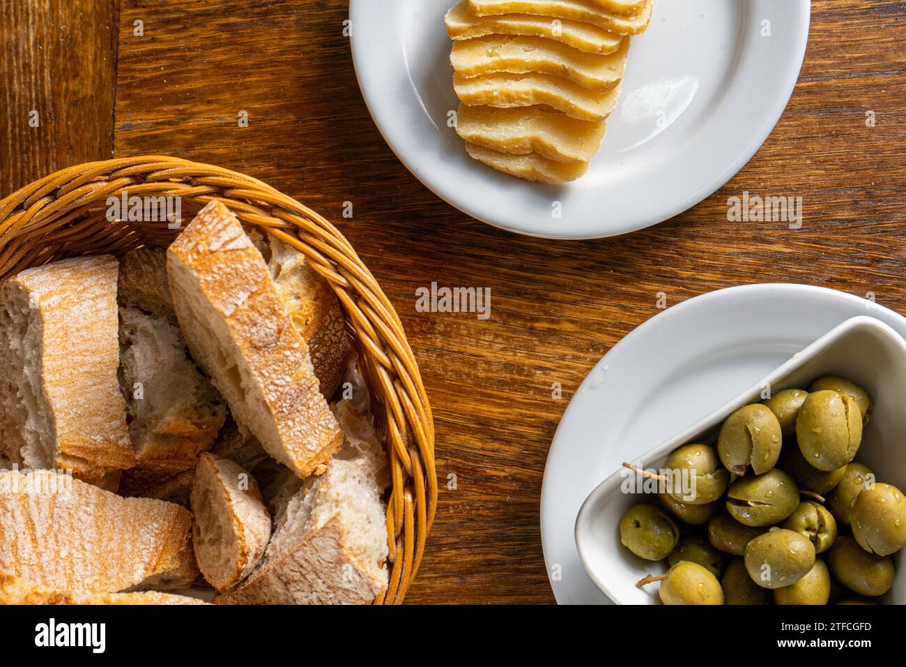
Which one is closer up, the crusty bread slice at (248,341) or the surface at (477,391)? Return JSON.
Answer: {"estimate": "crusty bread slice at (248,341)"}
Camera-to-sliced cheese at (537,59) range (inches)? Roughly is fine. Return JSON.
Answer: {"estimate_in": 17}
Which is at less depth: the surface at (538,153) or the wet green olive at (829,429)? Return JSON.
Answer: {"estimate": "wet green olive at (829,429)"}
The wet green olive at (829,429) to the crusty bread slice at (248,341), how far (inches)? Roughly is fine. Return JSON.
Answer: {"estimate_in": 7}
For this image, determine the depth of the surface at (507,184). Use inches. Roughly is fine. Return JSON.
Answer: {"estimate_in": 18}
